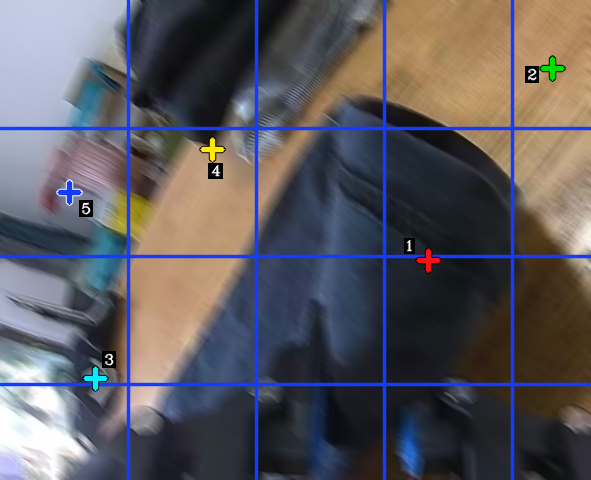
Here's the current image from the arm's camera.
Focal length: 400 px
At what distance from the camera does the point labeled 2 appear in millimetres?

160 mm

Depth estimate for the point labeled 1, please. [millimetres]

82 mm

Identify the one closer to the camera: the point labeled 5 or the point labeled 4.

the point labeled 4

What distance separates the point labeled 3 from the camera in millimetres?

629 mm

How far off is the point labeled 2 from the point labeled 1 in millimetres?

160 mm

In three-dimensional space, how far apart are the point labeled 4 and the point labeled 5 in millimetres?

2678 mm

